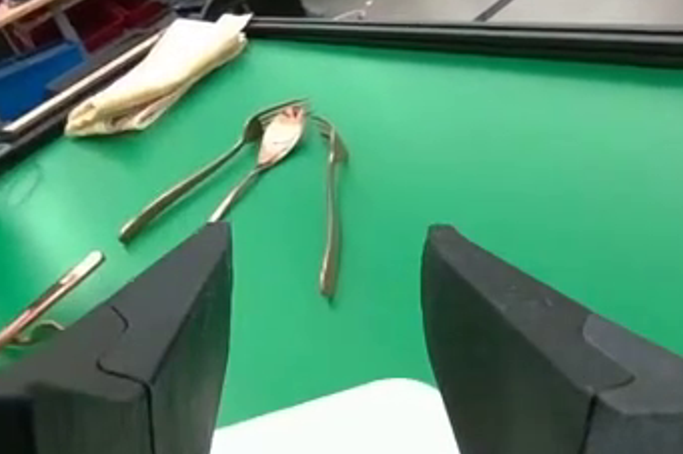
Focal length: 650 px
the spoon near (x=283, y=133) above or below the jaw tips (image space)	above
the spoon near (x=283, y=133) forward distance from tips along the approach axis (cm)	36
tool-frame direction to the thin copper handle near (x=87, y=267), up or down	down
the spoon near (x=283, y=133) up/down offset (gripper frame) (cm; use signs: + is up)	-11
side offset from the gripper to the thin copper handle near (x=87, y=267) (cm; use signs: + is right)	-13
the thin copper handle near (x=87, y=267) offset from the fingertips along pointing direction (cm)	28
